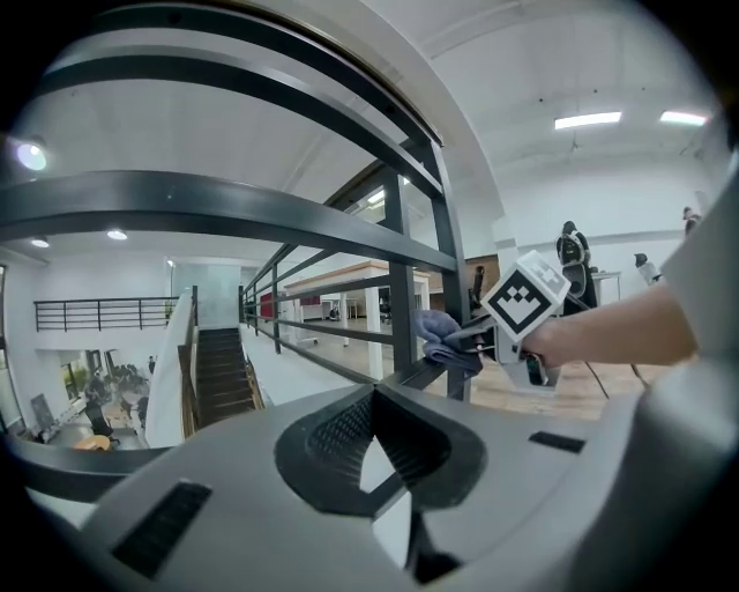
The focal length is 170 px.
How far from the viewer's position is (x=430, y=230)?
14.158 feet

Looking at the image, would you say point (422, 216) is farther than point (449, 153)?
Yes

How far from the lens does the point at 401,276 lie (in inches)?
18.42

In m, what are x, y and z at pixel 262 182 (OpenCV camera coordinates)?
(-2.698, -2.878, 3.411)

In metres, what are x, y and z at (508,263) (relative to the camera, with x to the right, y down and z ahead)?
(2.746, -0.722, 2.961)

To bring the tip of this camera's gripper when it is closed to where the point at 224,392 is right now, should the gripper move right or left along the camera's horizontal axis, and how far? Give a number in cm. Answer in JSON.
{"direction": "left", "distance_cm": 318.2}

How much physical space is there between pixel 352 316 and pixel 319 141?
18.060ft

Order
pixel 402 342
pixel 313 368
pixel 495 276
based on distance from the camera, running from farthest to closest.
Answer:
pixel 495 276 → pixel 313 368 → pixel 402 342

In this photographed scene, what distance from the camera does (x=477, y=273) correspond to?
3198 millimetres

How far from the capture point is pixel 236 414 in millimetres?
2563

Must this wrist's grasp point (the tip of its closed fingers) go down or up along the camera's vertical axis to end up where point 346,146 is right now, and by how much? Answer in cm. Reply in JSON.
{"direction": "up", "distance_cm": 289.3}

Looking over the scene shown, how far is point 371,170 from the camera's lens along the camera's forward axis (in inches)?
20.61

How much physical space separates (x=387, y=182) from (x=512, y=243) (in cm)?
368.9

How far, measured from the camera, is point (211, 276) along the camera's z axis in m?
5.268

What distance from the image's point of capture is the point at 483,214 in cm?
330.1

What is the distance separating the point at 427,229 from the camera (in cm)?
436.7

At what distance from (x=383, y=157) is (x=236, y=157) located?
4487 millimetres

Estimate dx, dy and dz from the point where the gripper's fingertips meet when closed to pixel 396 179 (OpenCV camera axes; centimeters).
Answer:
(6.7, -42.0, 36.4)

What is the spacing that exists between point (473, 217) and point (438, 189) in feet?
13.542

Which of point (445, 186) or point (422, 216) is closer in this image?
point (445, 186)

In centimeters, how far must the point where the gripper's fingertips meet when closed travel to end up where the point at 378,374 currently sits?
90.0

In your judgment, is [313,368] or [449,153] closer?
[313,368]

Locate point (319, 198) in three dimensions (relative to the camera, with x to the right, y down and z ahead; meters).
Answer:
(-1.437, -2.730, 4.248)

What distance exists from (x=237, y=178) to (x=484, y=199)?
5.777 m

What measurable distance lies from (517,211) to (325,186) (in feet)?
14.290

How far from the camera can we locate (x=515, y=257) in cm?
285.0

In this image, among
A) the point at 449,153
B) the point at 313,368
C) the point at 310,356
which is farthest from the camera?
the point at 449,153
